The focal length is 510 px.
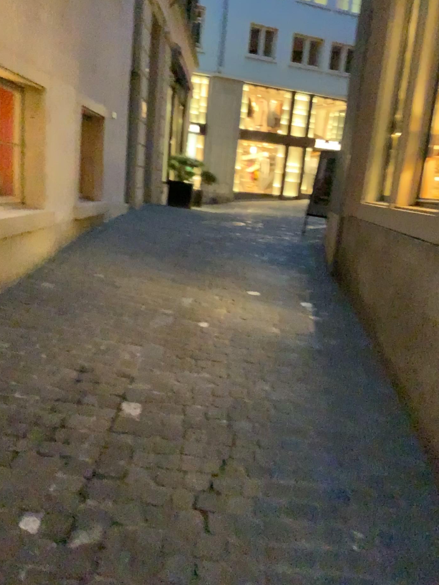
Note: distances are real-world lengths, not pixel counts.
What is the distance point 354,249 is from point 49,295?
242cm

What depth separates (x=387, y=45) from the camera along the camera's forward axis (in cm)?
436

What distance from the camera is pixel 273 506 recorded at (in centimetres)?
188

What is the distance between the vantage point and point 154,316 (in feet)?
12.0

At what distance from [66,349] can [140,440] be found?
3.22ft

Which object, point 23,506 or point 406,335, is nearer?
point 23,506

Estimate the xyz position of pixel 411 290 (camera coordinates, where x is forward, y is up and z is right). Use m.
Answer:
(2.59, 0.01, 0.98)

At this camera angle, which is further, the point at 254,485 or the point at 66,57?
the point at 66,57

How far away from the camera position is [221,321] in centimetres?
367

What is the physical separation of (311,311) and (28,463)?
2.52 meters

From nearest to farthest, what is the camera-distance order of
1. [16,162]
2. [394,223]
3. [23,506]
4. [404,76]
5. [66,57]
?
[23,506] → [394,223] → [404,76] → [16,162] → [66,57]

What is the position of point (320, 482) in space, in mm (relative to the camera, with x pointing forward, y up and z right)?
(2011, -752, 401)

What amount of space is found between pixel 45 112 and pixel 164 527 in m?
3.99

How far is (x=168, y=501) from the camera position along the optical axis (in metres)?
1.87

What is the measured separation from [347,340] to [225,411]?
1.30 m

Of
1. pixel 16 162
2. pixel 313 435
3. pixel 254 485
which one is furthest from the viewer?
pixel 16 162

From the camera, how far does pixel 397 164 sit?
3388 millimetres

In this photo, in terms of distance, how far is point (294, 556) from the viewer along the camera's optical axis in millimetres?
1657

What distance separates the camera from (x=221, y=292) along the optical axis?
4277mm

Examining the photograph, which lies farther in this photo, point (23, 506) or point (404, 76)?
point (404, 76)

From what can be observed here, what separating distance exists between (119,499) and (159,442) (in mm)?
377

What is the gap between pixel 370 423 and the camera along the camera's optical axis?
2.45m

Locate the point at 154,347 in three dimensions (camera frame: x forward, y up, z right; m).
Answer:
(3.15, -0.34, -0.40)
